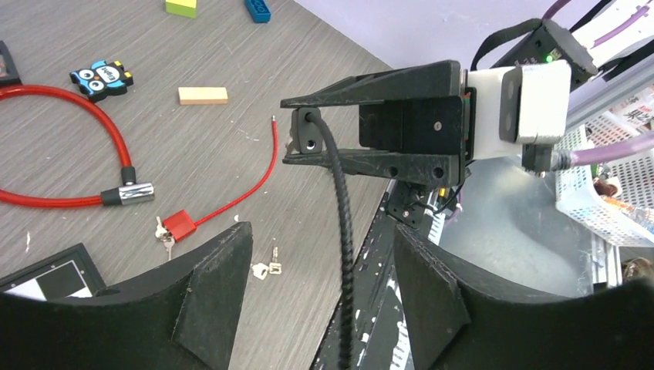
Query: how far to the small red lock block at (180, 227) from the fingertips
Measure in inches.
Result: 13.6 inches.
